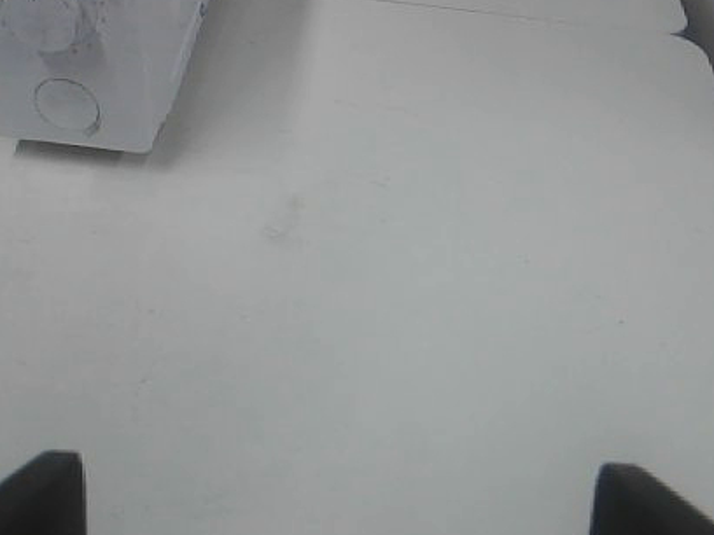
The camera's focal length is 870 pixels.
The camera sees the point at 160,95 at a depth of 513 mm.
The point at 161,215 has a depth from the camera of 499 mm.
In this image, the depth of the point at 555,77 is roughly 628 mm.
The distance from the point at 643,32 to the point at 160,95 is 378 mm.
The depth of the point at 249,112 is 572 mm.
The depth of the point at 121,177 is 521 mm.
The depth at the point at 643,32 is 676 mm.
